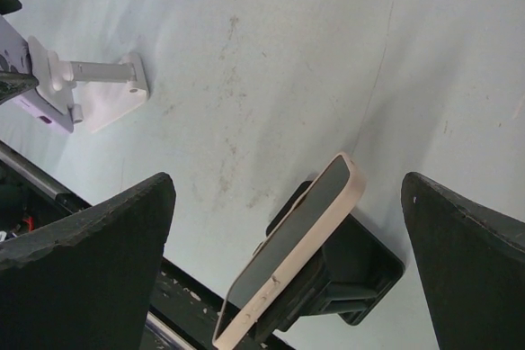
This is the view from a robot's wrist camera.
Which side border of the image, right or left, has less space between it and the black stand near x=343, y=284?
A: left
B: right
B
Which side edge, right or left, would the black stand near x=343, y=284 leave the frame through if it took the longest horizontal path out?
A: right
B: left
B
